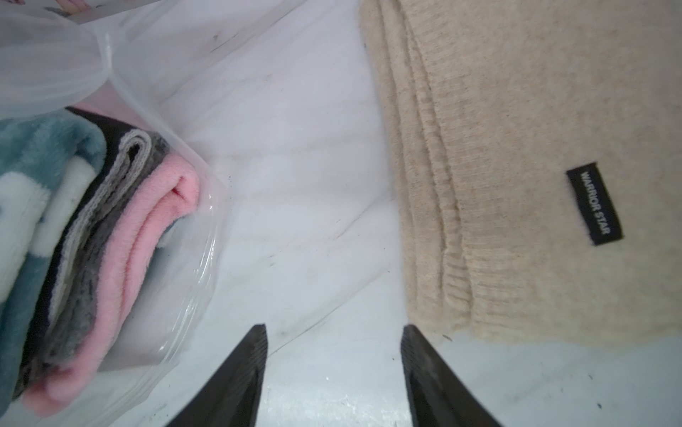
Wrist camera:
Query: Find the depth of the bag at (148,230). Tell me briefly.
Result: Roughly 227 mm.
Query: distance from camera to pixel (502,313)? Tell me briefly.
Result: About 160 mm from the camera.
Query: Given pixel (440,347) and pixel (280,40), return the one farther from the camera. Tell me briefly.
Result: Probably pixel (280,40).
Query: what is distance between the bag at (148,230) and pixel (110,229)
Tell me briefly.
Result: I get 30 mm.
